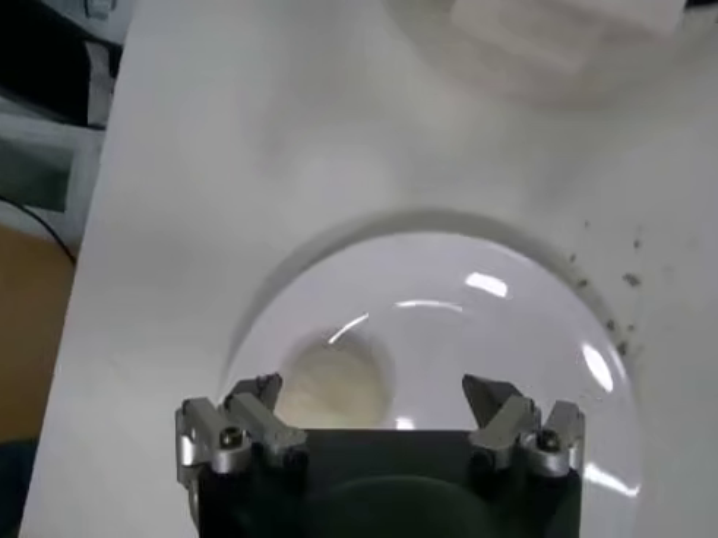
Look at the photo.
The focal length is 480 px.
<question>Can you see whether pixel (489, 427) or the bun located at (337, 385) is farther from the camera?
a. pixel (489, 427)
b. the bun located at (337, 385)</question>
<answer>b.</answer>
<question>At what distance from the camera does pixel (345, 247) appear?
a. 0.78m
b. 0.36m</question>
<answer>b.</answer>
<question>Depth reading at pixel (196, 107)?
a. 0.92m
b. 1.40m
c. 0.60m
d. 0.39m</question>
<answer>d.</answer>
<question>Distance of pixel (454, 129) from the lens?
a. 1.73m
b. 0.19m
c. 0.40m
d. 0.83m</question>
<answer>c.</answer>
